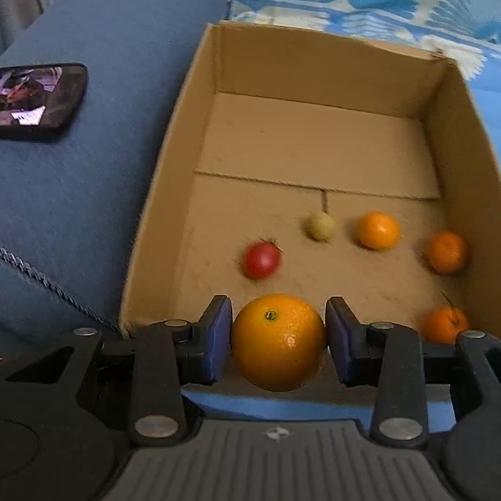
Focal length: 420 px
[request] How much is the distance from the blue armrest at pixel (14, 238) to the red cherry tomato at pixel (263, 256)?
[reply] approx 20.0 cm
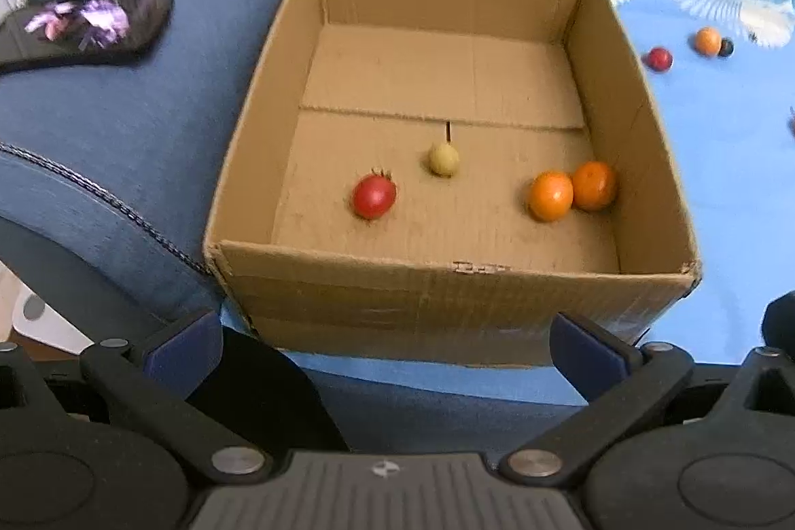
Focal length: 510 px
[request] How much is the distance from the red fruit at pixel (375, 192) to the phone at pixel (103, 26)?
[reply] approx 23.5 cm
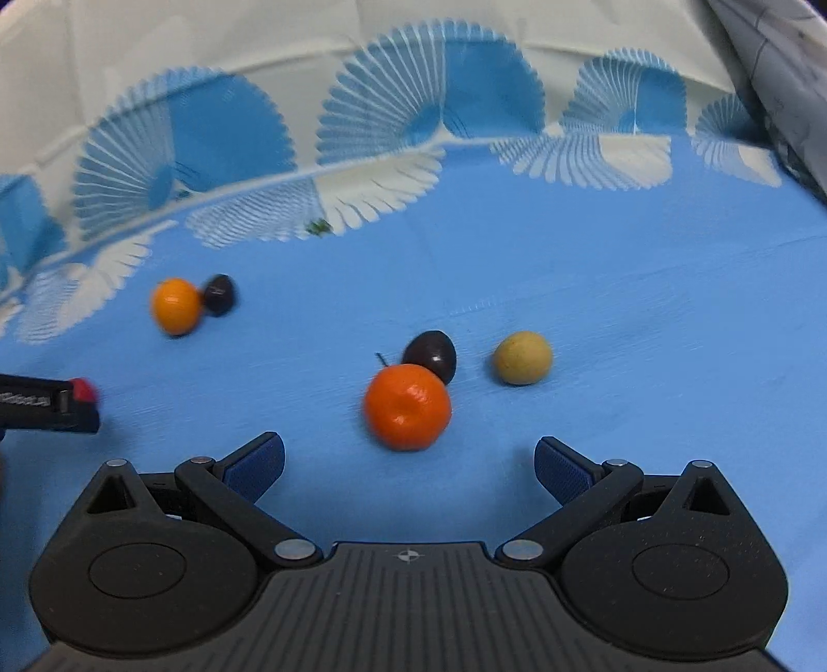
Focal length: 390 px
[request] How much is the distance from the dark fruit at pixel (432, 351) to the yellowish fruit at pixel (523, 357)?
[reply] approx 4.3 cm
